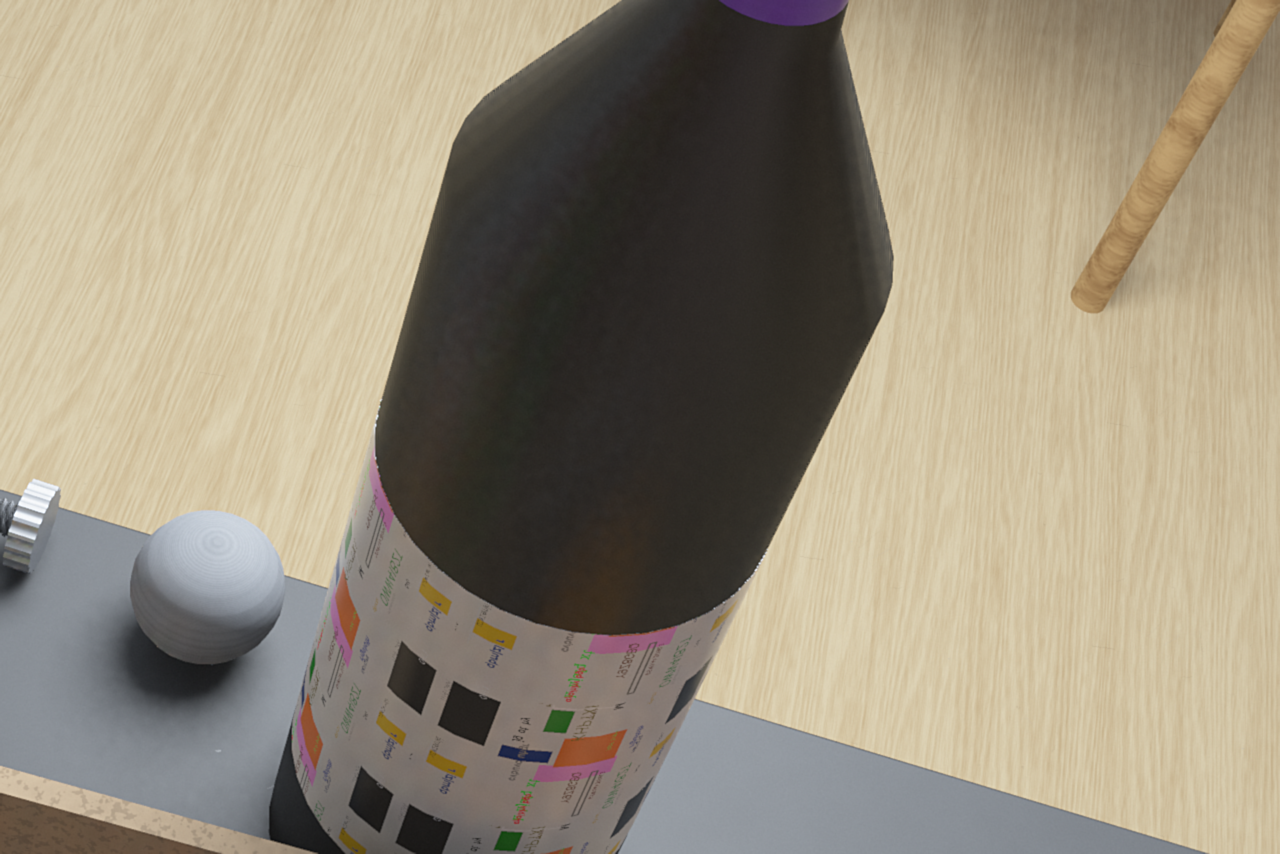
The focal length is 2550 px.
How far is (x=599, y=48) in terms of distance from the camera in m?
0.452

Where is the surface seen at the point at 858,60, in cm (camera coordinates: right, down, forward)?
(17.2, -28.9, 201.2)

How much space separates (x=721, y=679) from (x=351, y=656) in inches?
41.29

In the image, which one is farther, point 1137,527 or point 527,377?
point 1137,527

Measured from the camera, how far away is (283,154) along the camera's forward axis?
1787mm

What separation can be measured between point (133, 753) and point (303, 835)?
0.198ft

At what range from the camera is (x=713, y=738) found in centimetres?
69.7

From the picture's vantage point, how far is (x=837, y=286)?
46.4 cm

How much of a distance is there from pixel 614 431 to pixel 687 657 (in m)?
0.087

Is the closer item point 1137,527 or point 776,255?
point 776,255

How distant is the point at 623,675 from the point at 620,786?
2.14 inches

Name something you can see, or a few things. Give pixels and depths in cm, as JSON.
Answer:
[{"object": "ball", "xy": [207, 587], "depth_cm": 64.3}]

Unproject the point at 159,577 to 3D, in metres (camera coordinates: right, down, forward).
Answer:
(-0.122, 0.038, 0.645)

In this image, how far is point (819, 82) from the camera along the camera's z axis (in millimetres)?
442

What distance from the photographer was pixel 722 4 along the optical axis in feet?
1.407

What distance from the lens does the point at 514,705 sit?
535 mm

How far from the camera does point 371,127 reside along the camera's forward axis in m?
1.827
